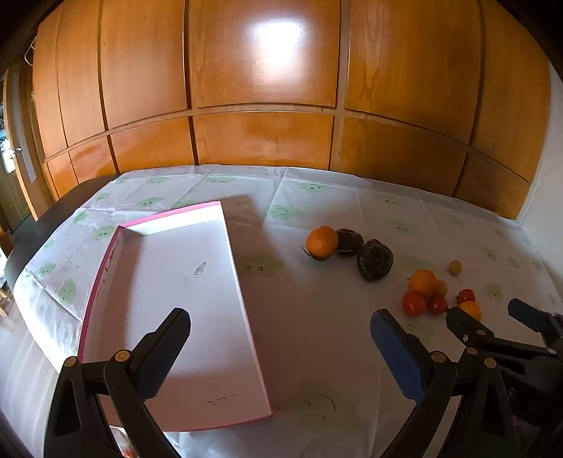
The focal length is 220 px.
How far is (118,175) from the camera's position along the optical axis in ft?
1.879

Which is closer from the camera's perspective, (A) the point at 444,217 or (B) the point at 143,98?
(A) the point at 444,217

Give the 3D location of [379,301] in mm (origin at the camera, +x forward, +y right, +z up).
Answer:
(228, 117, -66)

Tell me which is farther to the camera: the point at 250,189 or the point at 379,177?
the point at 379,177

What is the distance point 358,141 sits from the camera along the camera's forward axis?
1.494 feet

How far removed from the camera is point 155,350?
0.223 ft

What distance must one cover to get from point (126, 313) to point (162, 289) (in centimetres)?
5.7

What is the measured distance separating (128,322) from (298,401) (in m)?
0.196

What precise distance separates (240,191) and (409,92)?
457 millimetres

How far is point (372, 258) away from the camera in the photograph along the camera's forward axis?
24.5 centimetres

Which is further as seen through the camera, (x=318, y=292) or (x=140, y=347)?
(x=318, y=292)

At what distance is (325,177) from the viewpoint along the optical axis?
0.471 metres

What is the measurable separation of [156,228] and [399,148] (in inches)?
21.93

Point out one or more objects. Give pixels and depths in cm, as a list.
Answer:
- pink-edged white tray (169, 292): 22.6 cm

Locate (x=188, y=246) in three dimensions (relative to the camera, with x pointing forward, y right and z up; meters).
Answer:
(0.287, -0.129, -0.001)

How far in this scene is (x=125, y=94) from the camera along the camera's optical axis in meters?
0.416

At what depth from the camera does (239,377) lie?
0.160 m

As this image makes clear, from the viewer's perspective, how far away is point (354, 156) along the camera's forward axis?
482 millimetres
